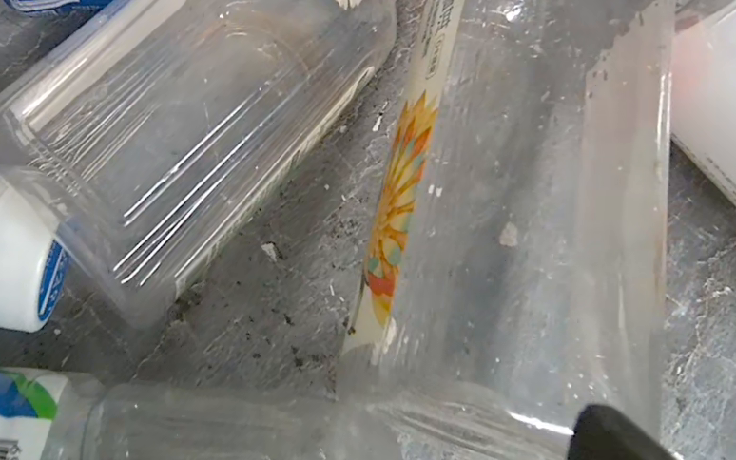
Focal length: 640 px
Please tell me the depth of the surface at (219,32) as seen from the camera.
roughly 14.9 cm
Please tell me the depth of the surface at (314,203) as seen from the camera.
roughly 20.3 cm
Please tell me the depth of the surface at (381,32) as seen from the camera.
roughly 16.9 cm
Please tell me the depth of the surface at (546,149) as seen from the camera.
roughly 15.5 cm
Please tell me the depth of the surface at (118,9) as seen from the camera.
roughly 14.2 cm
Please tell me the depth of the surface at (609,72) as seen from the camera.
roughly 16.5 cm
